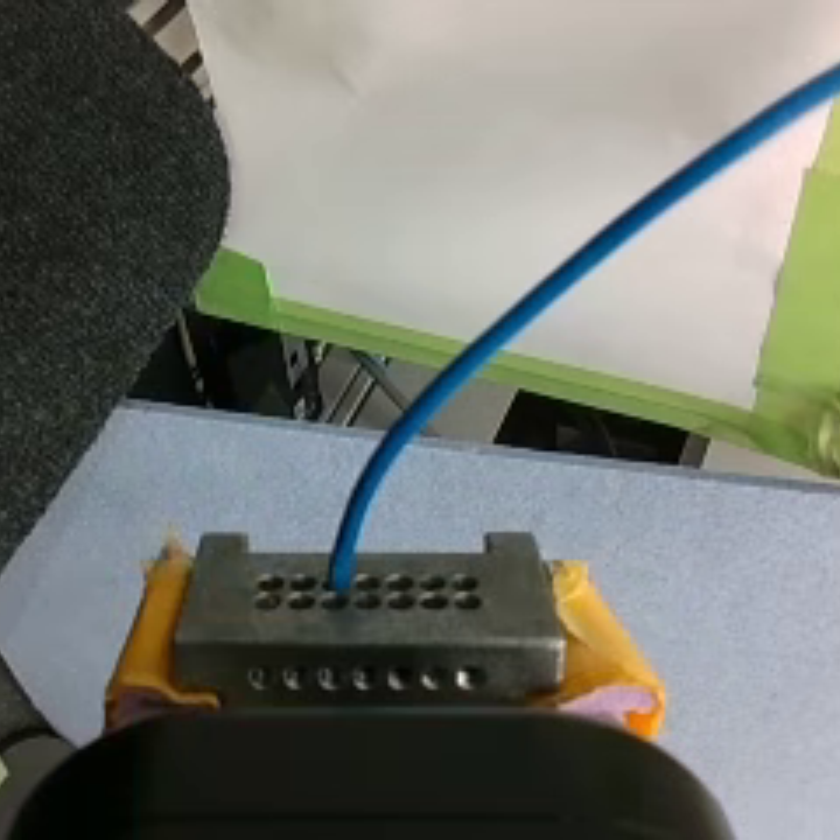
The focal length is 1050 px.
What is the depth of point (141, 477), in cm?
56.9
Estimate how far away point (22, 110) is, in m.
0.424
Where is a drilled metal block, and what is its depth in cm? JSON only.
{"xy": [439, 635], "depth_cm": 11.0}
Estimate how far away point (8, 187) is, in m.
0.416
